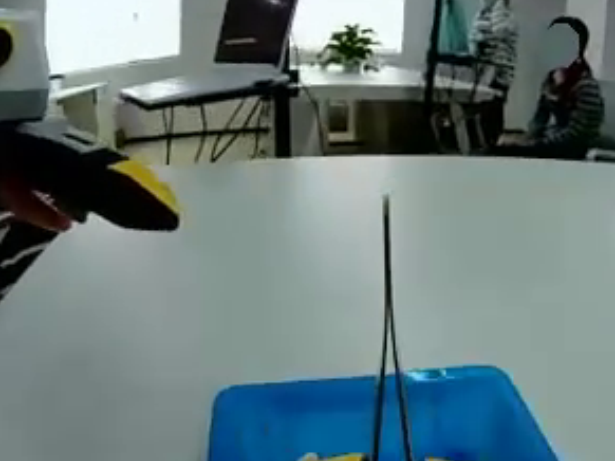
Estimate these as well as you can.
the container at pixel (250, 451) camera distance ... 7 inches.
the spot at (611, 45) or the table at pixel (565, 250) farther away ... The spot at (611, 45).
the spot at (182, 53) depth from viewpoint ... 162 inches.
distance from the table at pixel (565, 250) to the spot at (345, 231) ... 9 inches.
